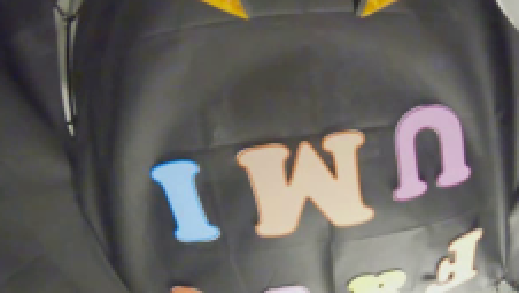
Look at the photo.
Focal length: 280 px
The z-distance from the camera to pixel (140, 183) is seventy-seven centimetres.
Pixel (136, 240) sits eighty-three centimetres from the camera.
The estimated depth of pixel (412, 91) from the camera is sixty-six centimetres.
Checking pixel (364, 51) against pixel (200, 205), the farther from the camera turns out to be pixel (200, 205).
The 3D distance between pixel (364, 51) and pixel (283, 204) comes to fifty-two centimetres.
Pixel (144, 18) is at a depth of sixty-two centimetres.
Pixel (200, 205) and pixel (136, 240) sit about thirty centimetres from each other.
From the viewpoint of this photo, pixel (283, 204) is seventy-seven centimetres away.
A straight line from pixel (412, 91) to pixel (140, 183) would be eighty-three centimetres long.
